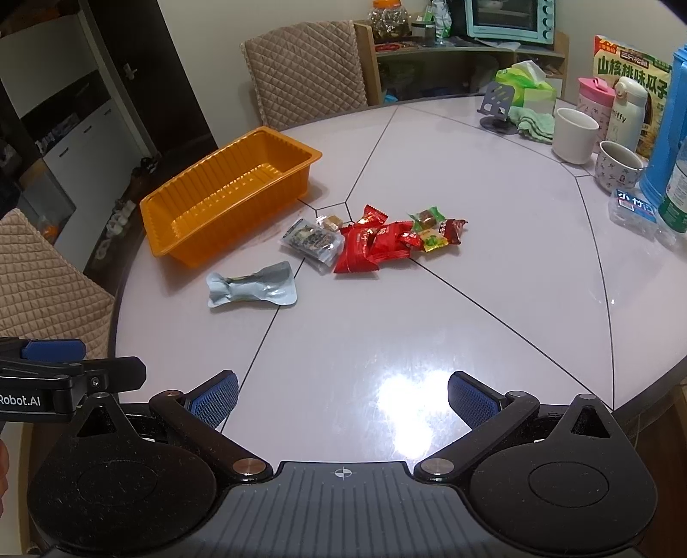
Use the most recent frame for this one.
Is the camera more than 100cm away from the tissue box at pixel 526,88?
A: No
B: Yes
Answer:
A
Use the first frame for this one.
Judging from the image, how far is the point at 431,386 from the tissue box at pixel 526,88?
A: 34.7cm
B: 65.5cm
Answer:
B
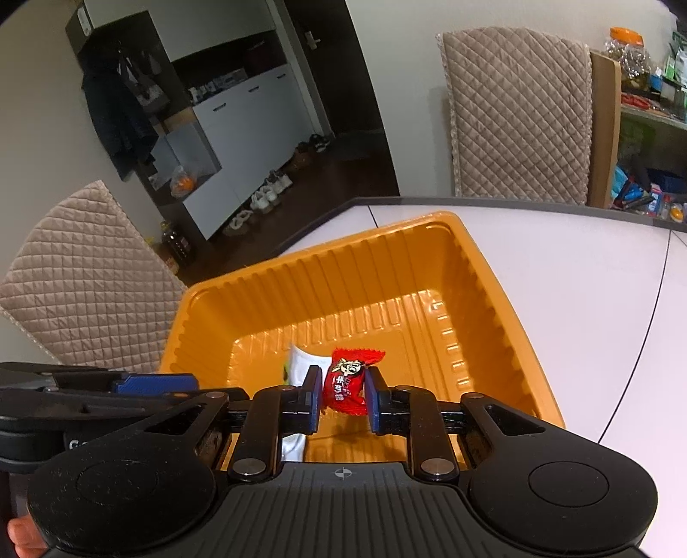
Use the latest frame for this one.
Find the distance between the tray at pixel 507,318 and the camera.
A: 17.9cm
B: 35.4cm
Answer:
A
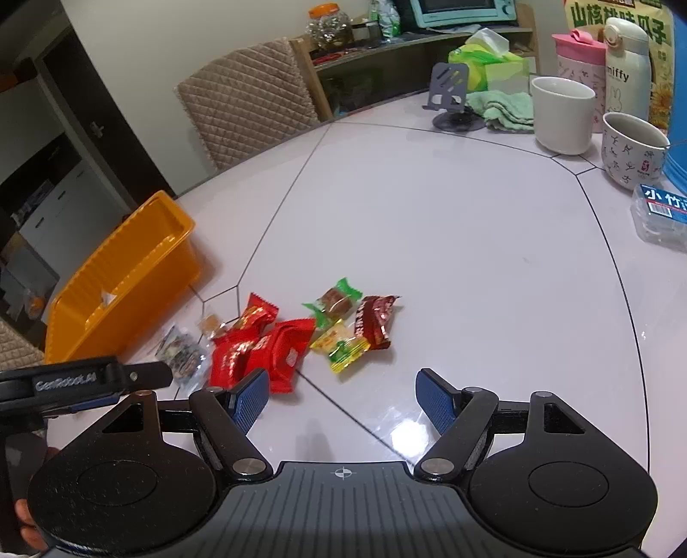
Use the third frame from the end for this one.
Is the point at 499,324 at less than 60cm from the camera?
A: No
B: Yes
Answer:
B
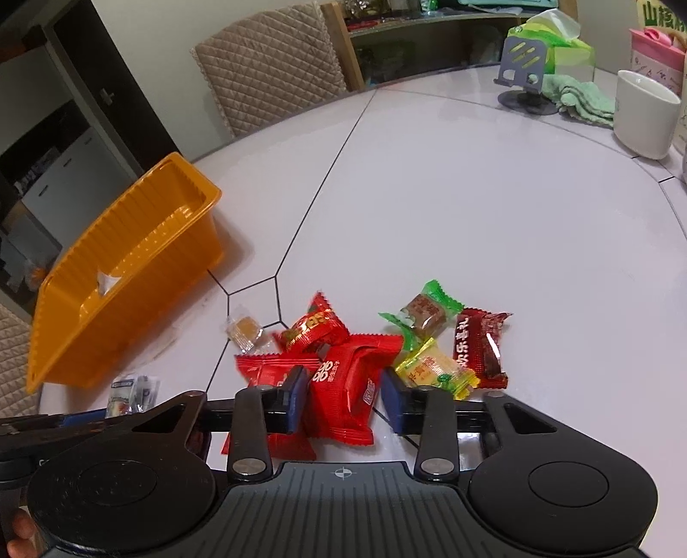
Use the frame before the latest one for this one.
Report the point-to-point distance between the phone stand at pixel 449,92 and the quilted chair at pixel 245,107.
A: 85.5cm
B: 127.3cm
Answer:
A
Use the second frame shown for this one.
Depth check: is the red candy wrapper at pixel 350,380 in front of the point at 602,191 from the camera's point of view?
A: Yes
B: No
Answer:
A
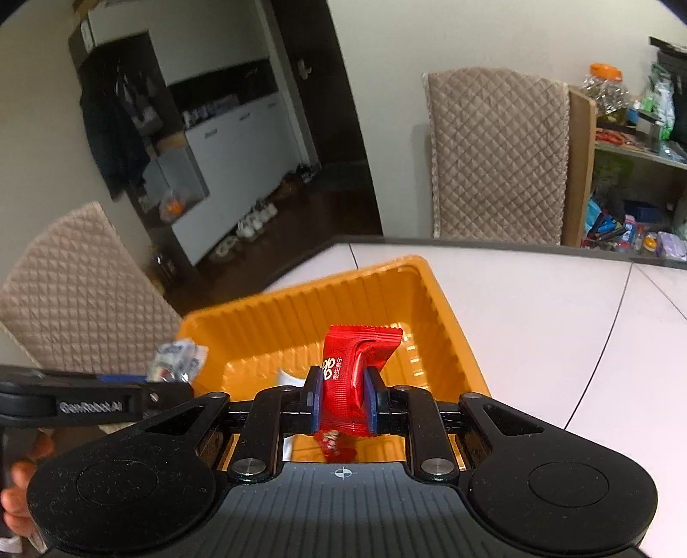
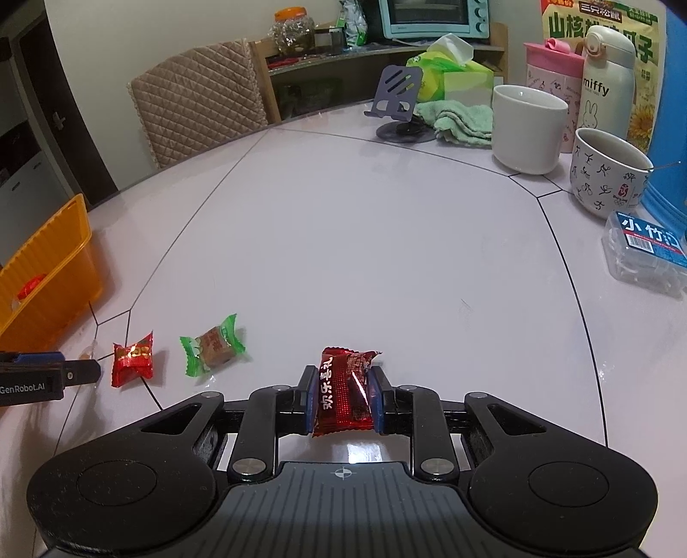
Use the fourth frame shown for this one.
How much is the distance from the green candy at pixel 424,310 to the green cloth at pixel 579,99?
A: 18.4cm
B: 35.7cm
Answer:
B
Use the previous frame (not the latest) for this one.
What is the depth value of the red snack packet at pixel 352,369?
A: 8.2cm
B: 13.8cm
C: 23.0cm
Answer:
B
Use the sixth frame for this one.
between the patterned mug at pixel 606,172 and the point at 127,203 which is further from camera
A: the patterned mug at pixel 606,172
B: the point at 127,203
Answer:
B
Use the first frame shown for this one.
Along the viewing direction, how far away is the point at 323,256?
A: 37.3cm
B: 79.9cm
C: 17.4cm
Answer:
A
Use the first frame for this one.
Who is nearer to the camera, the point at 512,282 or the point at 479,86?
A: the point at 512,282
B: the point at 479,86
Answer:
A
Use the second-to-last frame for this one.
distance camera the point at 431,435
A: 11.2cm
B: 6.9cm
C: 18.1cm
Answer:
B
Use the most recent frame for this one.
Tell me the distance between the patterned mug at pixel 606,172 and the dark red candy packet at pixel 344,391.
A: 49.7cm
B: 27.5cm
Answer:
B
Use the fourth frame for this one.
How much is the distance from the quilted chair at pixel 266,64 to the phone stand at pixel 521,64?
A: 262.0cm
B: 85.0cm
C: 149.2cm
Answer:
B
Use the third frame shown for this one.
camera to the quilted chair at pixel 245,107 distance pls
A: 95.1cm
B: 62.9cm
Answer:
A
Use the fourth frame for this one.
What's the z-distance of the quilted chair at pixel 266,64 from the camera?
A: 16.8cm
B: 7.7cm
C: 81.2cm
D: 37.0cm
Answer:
C
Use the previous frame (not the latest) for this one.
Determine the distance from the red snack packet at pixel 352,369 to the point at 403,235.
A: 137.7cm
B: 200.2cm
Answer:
A
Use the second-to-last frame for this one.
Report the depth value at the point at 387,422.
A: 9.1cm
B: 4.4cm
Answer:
A
